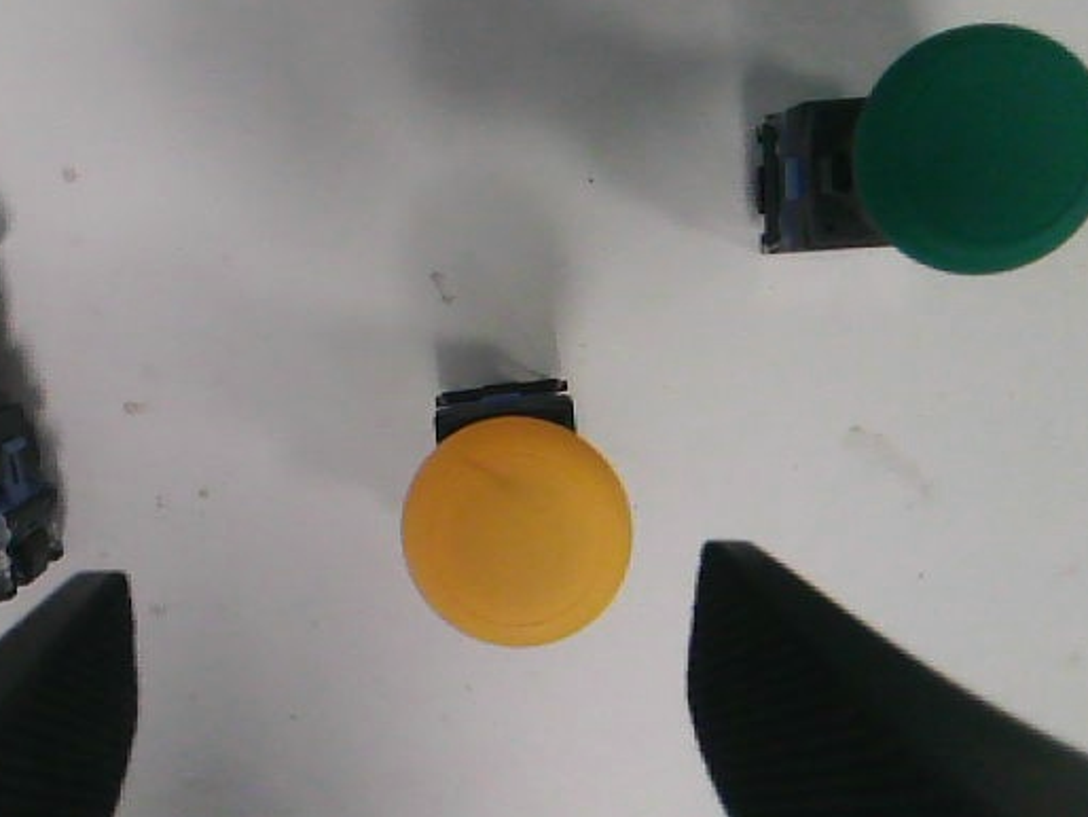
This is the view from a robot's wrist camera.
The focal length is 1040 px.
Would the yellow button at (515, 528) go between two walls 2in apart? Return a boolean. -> True
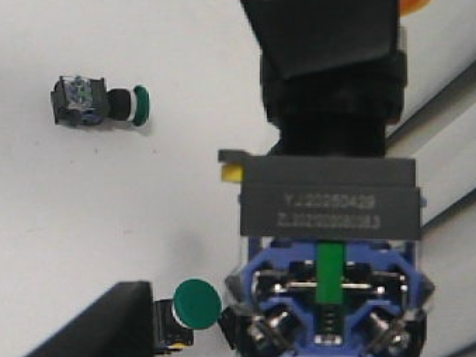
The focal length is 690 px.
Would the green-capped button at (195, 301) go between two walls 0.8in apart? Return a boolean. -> False
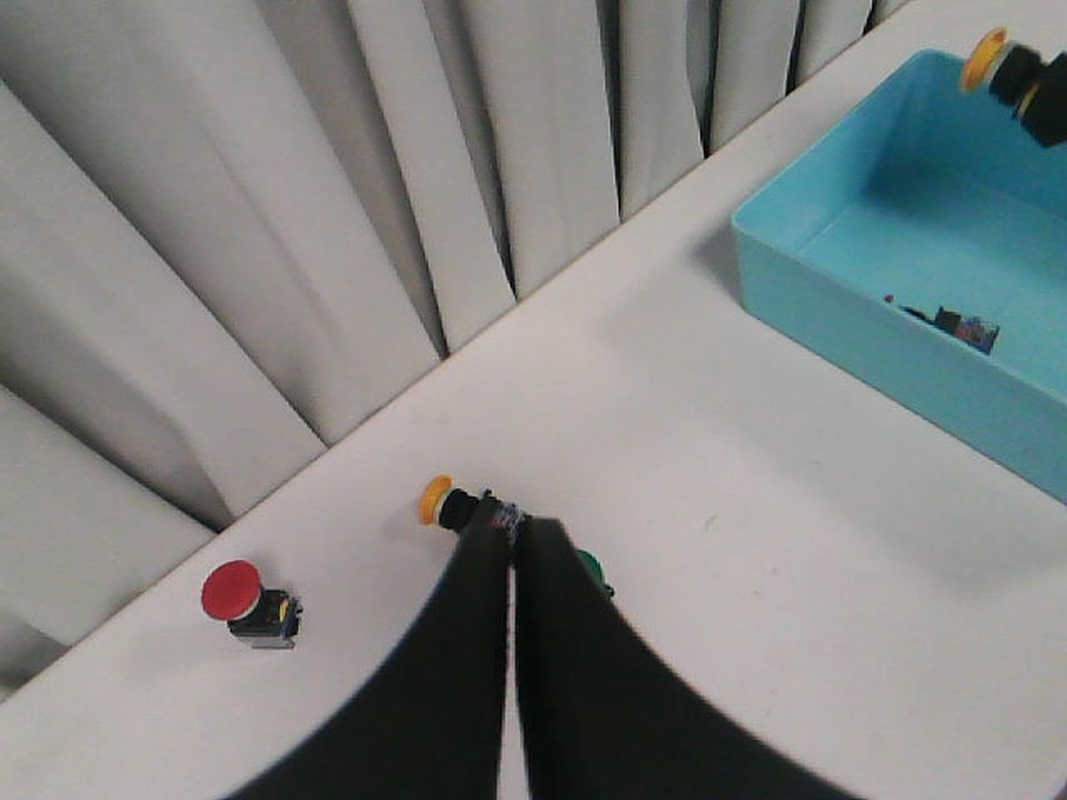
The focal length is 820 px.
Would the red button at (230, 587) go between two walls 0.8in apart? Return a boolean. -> False
